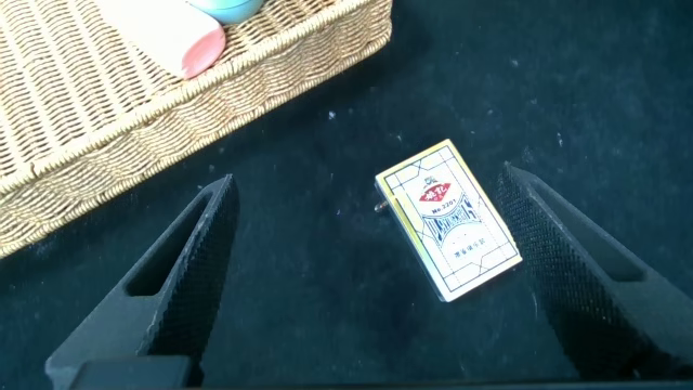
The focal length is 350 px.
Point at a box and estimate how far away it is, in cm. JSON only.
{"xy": [448, 219], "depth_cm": 23.7}
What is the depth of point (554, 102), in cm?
27.7
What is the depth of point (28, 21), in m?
0.307
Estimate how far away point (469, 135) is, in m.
0.272
